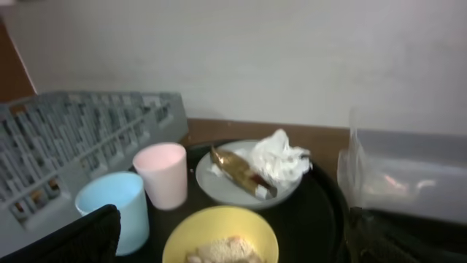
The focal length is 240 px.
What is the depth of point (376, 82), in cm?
52.7
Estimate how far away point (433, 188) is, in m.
0.265
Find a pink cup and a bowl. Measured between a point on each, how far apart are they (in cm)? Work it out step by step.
Pink cup: pixel (159, 161), depth ≈ 38.3 cm
Bowl: pixel (220, 222), depth ≈ 30.3 cm
Gap in the image plane ≈ 12.3 cm
Depth gap = 38.3 − 30.3 = 8.0 cm
Distance = √(gap in the image plane² + depth gap²) = √(12.3² + 8.0²) = 14.7 cm
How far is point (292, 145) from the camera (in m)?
0.532
